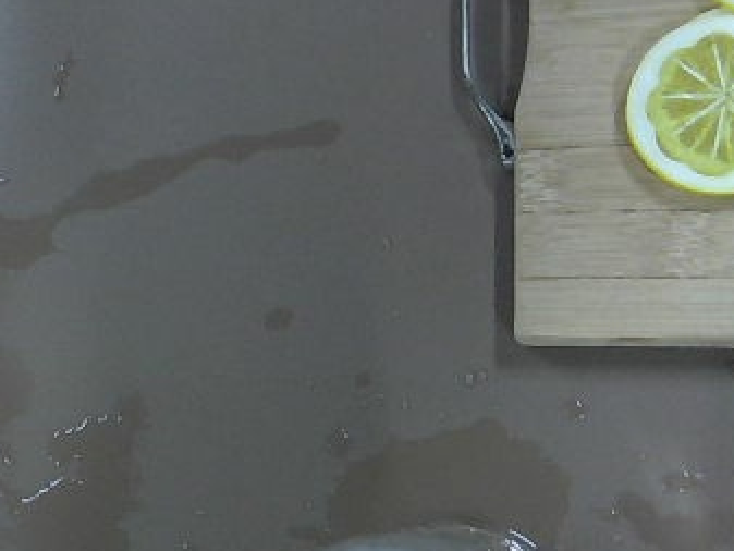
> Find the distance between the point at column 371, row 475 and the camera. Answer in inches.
14.0 in
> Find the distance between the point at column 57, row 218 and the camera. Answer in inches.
15.5 in
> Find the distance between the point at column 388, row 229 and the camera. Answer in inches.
14.6 in
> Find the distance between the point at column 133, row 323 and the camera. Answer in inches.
15.0 in
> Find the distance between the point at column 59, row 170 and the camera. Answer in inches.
15.7 in
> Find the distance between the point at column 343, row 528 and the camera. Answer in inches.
13.9 in
